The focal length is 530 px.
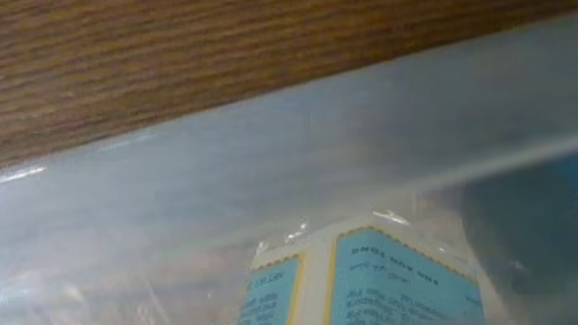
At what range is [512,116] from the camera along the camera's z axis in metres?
0.117

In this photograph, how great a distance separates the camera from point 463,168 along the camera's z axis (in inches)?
4.79

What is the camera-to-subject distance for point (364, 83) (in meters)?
0.115

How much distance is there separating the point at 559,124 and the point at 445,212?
3.4 centimetres

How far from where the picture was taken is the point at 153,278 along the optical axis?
0.133 metres

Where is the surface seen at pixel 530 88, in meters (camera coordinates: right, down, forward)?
(0.055, -0.017, 0.115)

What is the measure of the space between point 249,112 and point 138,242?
0.138ft

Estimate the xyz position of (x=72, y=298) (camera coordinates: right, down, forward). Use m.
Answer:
(-0.053, 0.034, 0.136)

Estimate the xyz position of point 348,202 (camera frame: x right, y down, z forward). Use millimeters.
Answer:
(14, 10, 125)

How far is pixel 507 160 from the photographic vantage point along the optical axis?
12.1 centimetres

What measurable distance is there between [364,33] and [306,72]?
1.5 centimetres

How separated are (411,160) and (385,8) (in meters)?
0.034

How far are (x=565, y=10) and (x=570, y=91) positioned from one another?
0.060 feet

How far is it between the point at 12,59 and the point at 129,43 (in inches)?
0.94

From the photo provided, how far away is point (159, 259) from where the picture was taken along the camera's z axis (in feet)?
0.431

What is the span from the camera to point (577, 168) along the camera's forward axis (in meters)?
0.120

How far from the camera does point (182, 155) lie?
12.2cm

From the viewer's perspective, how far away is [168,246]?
0.130 meters
